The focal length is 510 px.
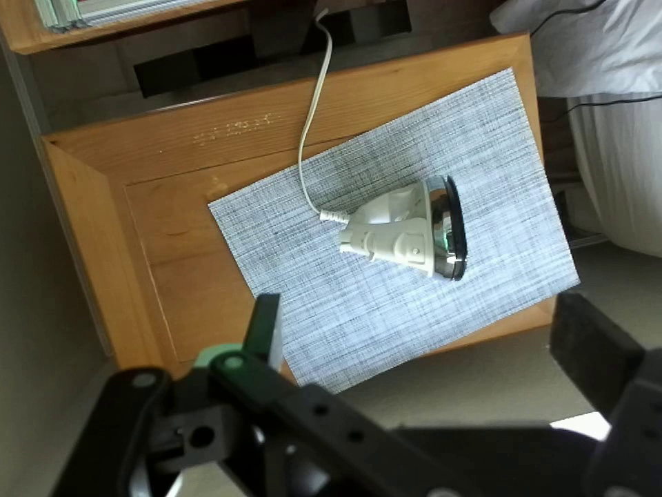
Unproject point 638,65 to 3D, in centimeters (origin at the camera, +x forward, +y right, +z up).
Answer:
(76.2, 45.7, 27.1)

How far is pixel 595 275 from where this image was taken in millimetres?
1035

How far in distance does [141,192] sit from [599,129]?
2.546ft

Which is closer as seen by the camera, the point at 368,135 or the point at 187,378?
the point at 187,378

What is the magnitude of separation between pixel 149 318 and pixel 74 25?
37.3 cm

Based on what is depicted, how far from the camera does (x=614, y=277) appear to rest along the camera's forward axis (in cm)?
101.0

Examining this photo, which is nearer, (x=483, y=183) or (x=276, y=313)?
(x=276, y=313)

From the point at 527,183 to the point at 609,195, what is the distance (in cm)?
35.5

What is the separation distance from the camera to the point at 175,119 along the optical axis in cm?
65.3

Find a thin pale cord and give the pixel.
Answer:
(309, 124)

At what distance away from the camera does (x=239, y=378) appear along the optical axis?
109 mm

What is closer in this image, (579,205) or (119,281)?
(119,281)

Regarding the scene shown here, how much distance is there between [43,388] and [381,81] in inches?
32.92

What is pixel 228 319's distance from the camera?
71.5cm

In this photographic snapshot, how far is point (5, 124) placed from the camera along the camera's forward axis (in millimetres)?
1029

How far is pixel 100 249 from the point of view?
26.41 inches

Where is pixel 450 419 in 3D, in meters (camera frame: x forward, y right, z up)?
(0.741, 0.174, -0.250)

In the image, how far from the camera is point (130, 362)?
2.318 ft
